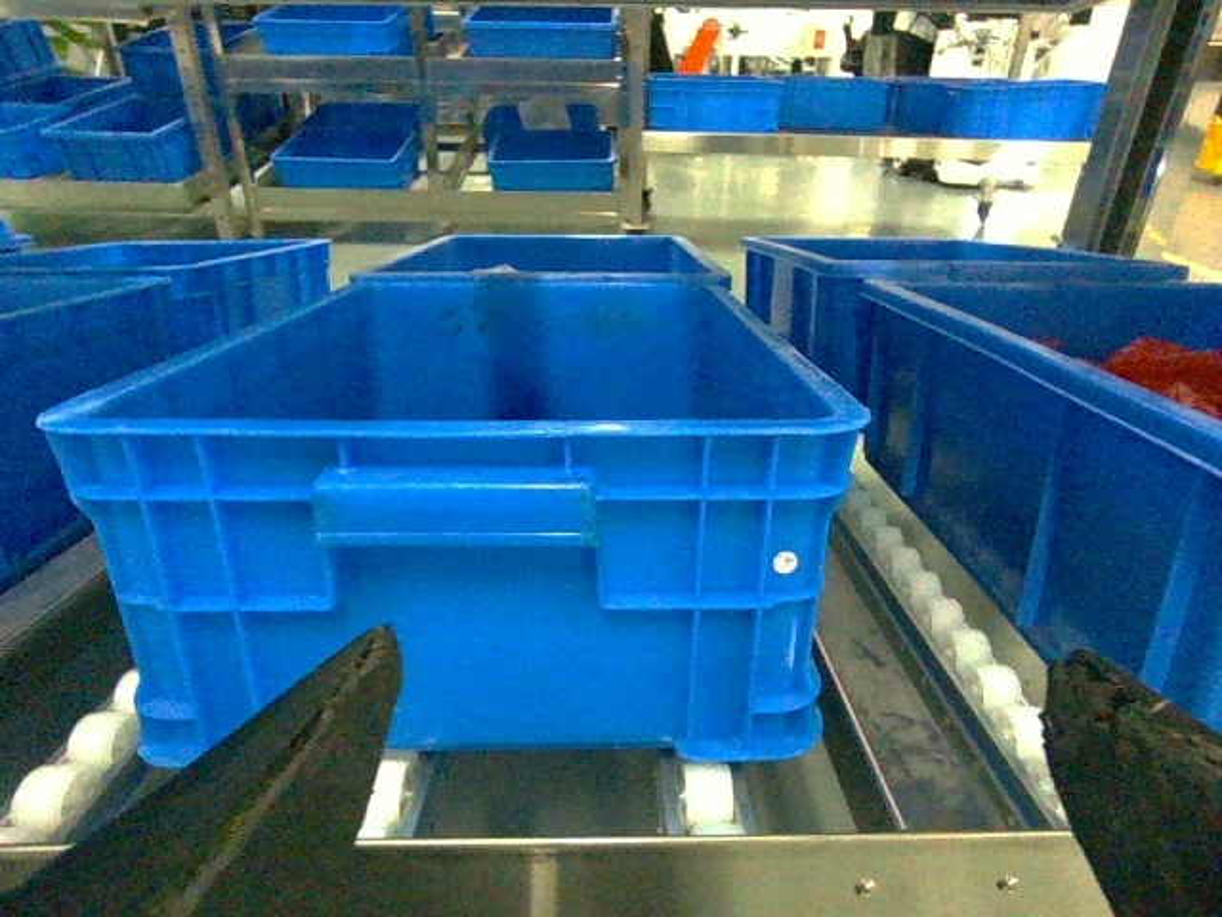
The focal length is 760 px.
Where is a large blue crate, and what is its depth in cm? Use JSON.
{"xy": [531, 472], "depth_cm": 28.6}
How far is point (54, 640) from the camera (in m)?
0.432
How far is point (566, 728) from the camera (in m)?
0.345
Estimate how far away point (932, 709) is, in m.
0.460
